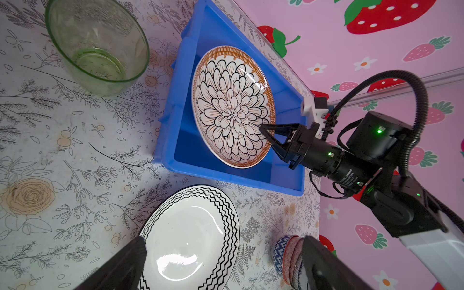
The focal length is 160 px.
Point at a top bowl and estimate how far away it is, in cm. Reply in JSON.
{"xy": [97, 36], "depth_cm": 20.7}
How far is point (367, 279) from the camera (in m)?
0.604
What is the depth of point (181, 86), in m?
0.209
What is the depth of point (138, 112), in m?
0.265
